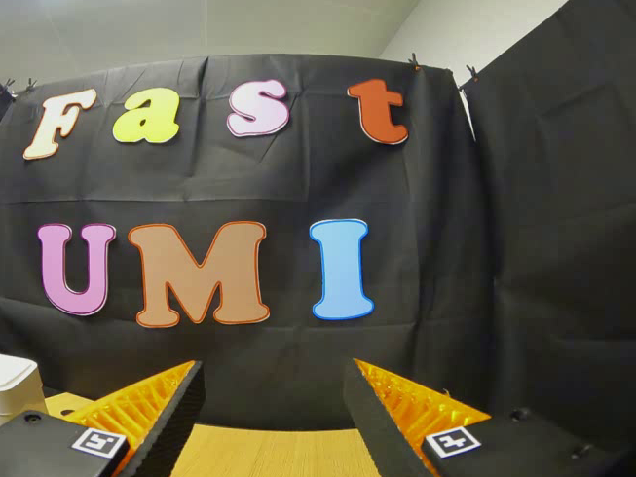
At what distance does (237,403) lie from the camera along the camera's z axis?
2.404 ft

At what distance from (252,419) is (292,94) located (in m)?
1.084

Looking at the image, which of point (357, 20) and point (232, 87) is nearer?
point (232, 87)

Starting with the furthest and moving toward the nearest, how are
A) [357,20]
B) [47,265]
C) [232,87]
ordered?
[357,20], [232,87], [47,265]

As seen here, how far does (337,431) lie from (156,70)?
1.439 m

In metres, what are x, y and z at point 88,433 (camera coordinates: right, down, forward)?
(-0.062, 0.064, 0.056)

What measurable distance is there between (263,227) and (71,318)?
64.0 centimetres

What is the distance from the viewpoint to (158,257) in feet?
2.496

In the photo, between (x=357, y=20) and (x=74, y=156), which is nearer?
(x=74, y=156)

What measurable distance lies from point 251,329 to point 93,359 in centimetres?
48.5

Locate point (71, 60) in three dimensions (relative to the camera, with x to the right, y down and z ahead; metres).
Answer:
(-1.740, -1.561, 1.495)

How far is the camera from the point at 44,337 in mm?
652

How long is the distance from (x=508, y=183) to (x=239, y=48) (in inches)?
80.87

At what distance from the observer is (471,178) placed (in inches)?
34.91

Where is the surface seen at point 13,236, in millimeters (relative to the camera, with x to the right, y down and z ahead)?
(-979, -20, 689)

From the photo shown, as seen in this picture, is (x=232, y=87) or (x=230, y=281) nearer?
(x=230, y=281)

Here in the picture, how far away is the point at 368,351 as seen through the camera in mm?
780

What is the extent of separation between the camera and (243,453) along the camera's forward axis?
57.1 cm

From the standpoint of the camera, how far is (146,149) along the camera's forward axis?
82.2 cm

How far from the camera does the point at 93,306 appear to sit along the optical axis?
70.2 cm

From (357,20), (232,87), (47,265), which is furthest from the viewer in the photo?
(357,20)

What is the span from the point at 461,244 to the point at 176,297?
78.4 cm

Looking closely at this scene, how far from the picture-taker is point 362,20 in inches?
67.14
